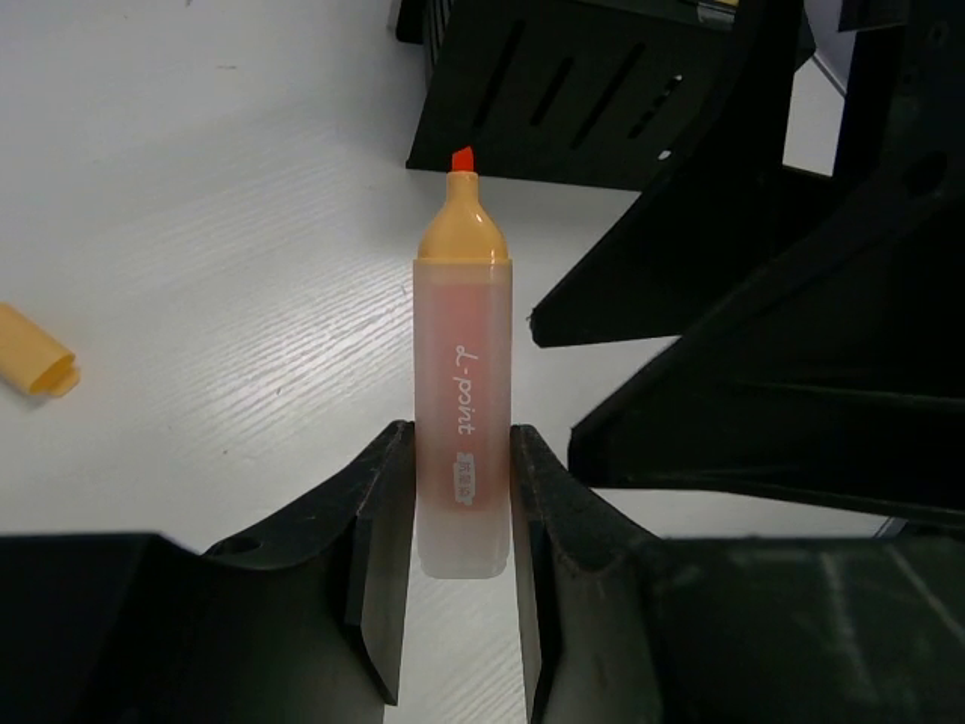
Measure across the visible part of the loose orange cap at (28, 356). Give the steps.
True size ≈ 2.6 cm
Endpoints: (8, 383), (47, 332)
Size in the image = √((47 - 8)² + (383 - 332)²) = 64 px
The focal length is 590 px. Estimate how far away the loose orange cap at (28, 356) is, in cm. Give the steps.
Depth = focal length · true size / size in the image = 590 · 2.6 / 64 = 24.0 cm
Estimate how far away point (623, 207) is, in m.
0.39
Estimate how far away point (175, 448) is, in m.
0.26
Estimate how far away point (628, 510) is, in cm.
32.5
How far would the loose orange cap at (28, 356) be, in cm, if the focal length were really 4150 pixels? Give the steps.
Depth = focal length · true size / size in the image = 4150 · 2.6 / 64 = 168.6 cm
